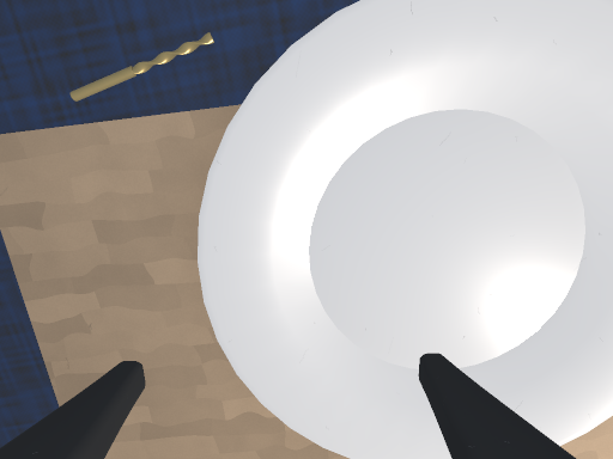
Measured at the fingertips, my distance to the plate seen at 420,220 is 10 cm.
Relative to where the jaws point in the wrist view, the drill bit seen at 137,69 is 10 cm up.
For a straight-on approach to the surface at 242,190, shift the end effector 2 cm left and 5 cm up.
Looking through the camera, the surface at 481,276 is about 20 cm away.
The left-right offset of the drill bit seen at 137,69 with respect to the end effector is 6 cm left.
